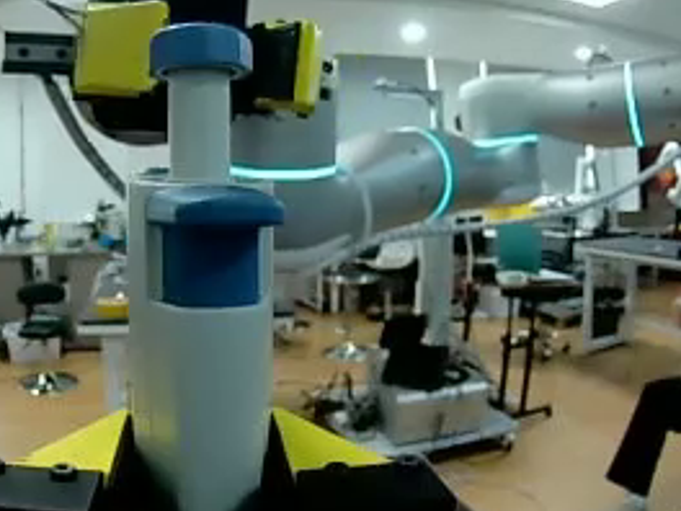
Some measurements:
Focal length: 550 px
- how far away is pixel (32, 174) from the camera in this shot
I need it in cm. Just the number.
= 459.1
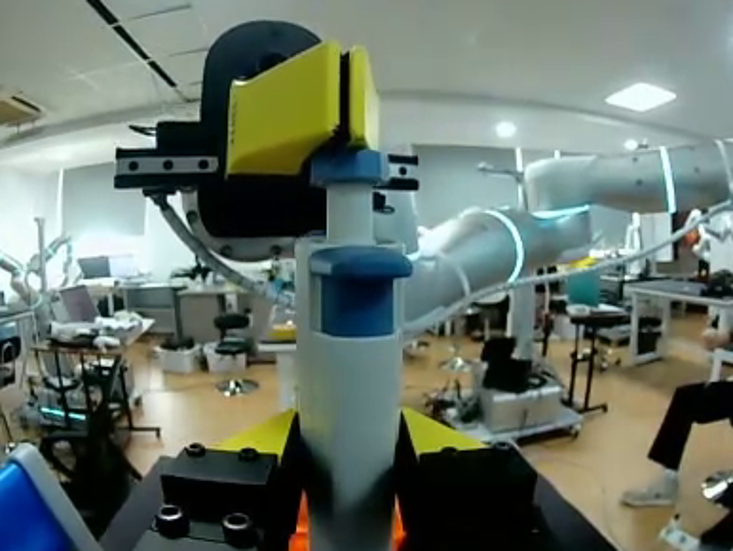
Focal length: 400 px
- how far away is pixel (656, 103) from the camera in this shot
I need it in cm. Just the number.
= 326.8
